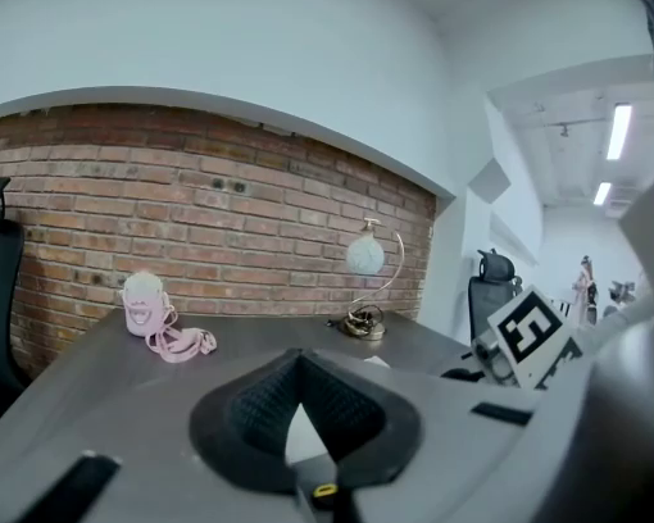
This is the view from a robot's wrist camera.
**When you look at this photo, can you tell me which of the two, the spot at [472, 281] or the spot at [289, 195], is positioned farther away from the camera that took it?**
the spot at [472, 281]

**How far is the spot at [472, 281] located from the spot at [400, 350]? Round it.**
58 cm

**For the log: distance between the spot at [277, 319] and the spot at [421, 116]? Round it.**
112 cm

